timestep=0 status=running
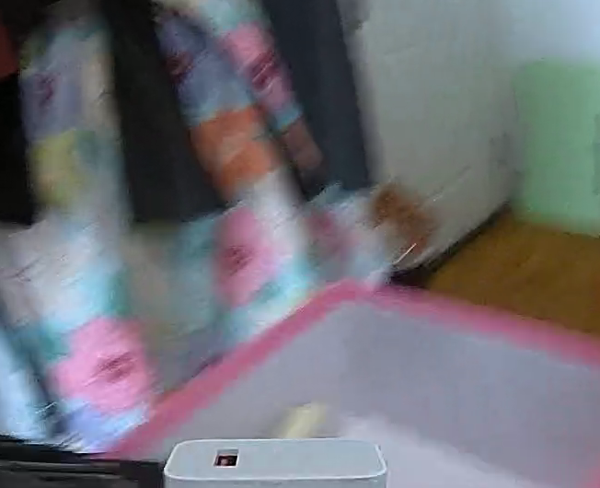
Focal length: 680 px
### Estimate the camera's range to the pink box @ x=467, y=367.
0.37m

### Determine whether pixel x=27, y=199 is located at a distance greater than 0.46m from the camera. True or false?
true

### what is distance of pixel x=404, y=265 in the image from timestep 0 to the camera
1.77m

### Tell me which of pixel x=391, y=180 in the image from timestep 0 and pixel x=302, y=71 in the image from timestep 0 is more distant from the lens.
pixel x=391, y=180 in the image from timestep 0

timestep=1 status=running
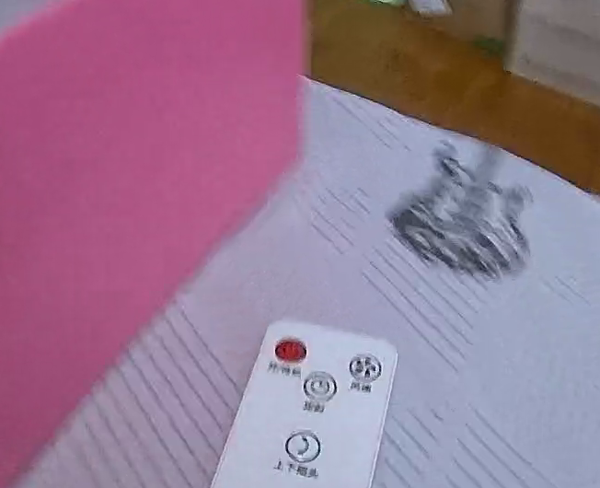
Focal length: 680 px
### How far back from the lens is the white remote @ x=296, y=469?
0.17m

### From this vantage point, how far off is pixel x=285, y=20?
0.21m

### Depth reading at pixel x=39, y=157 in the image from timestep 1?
0.14m

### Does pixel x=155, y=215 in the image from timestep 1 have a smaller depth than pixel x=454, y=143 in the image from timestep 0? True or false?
true

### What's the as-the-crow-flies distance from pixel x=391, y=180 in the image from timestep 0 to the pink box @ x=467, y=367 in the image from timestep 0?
1.63m

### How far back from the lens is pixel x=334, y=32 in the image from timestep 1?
2.03m

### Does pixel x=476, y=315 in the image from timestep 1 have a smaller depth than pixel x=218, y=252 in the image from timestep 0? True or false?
true

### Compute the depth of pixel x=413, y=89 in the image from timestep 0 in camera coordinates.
1.98m

